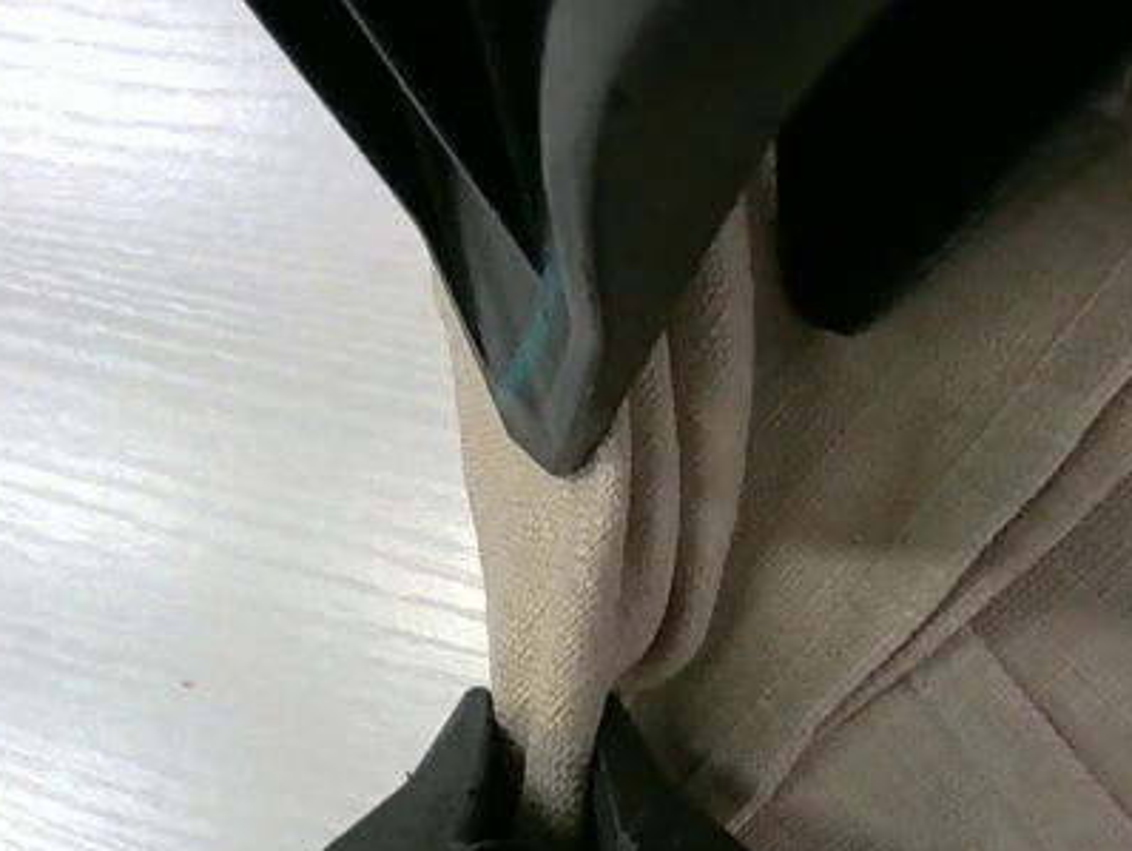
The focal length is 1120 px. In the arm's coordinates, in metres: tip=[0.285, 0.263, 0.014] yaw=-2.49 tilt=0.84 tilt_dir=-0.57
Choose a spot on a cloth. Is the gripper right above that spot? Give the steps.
Cloth: at (1036, 599)
Going straight down, the gripper lands at: (549, 691)
Error right in the image ≈ 0.062 m
Error up in the image ≈ 0.015 m
Image right, in the arm's axes = (cos(yaw), sin(yaw)) = (cos(-2.49), sin(-2.49)) = (-0.795, -0.606)
Image up, in the arm's axes = (-sin(yaw), cos(yaw)) = (0.606, -0.795)
Move = error right × image right + error up × image up = 0.062 × (-0.795, -0.606) + 0.015 × (0.606, -0.795) = (-0.040, -0.049) m
New position = tip + move = (0.285, 0.263) + (-0.040, -0.049) = (0.245, 0.214) m
Distance to move = √((-0.040)² + (-0.049)²) = 0.063 m
Lined up (within 0.02 m)? 0.063 ≥ 0.02, so no
